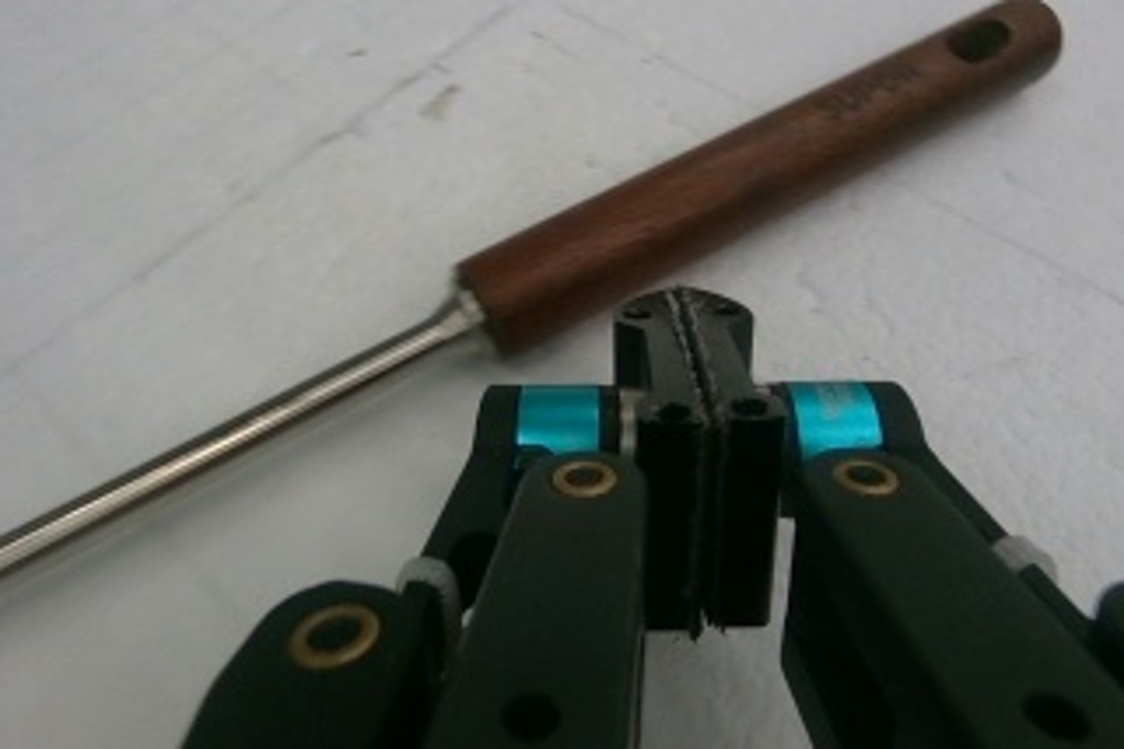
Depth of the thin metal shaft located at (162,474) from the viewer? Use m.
0.112 m or so.
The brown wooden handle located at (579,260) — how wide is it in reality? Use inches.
It measures about 0.6 in.
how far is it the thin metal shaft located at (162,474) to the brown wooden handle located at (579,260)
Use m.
About 0.070 m apart.
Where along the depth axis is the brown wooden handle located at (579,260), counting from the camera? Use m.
Roughly 0.121 m.
